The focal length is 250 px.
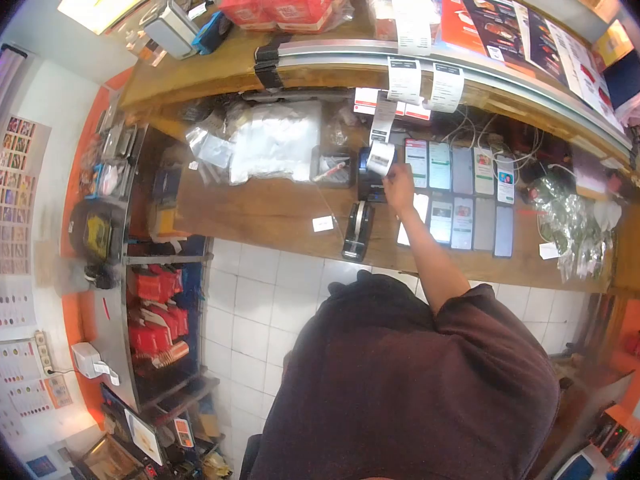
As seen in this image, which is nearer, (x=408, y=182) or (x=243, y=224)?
(x=408, y=182)

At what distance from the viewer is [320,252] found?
0.777 m

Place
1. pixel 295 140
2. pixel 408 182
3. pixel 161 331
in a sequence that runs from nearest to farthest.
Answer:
pixel 408 182 → pixel 295 140 → pixel 161 331

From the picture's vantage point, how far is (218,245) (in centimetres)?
179.6

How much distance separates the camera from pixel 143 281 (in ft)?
4.733

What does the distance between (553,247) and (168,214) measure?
89.17 inches

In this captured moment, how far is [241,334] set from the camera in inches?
67.60

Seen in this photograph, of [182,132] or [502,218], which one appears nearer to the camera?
[502,218]

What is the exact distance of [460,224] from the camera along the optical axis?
0.650m

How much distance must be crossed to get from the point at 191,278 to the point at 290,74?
1.652 m

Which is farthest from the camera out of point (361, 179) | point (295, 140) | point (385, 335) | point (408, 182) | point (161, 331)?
point (161, 331)

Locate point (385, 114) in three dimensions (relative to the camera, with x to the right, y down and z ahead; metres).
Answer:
(0.183, -0.352, 0.614)

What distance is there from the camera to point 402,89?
35.0 centimetres

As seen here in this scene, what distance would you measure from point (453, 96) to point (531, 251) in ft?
2.064

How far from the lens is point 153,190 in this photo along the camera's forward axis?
1620 mm

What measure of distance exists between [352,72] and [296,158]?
0.421 metres

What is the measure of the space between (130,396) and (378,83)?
6.199ft

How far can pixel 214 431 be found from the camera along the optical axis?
1.492 metres

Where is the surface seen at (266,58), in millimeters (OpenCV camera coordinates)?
(-104, -345, 369)

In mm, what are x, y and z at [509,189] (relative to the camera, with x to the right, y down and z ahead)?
(621, -162, 621)

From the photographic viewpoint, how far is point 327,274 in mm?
1585

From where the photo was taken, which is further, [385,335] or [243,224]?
[243,224]

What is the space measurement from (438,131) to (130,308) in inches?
82.66
